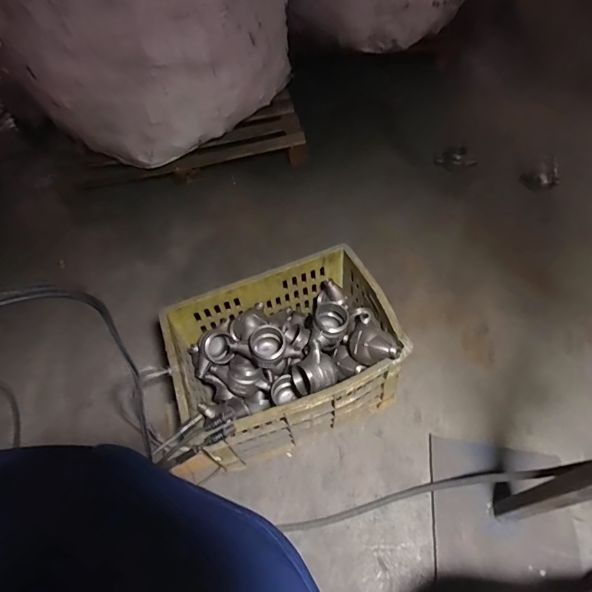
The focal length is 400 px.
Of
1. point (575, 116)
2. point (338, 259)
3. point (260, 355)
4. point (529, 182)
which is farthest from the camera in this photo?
point (575, 116)

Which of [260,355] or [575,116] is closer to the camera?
[260,355]

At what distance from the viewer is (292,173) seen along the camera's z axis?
1.57m

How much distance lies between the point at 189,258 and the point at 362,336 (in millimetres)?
809

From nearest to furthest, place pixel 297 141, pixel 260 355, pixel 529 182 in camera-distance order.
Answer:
pixel 260 355 → pixel 529 182 → pixel 297 141

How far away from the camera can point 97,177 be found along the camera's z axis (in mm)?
1583

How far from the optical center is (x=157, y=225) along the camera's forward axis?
152.2 centimetres

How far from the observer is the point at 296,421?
890 millimetres

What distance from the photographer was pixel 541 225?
1.37m

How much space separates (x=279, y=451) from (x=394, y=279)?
24.13 inches

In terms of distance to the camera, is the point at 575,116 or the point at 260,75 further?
the point at 575,116

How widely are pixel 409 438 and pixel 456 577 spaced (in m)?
0.30

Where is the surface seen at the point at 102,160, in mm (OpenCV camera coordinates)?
(-760, -533, 1573)

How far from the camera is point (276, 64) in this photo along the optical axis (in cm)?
159.5

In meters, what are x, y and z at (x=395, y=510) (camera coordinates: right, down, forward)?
(0.235, 0.502, 0.942)

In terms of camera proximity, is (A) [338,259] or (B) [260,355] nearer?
(B) [260,355]

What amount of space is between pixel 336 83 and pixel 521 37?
103.5cm

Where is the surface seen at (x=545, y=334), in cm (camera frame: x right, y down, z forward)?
(71.5, 11.0, 115.2)

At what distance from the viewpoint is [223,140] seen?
1.60 metres

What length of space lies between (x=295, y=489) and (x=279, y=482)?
4.5cm

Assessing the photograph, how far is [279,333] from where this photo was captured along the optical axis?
35.33 inches

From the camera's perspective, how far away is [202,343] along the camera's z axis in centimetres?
100.5

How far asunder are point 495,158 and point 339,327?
1.04 m
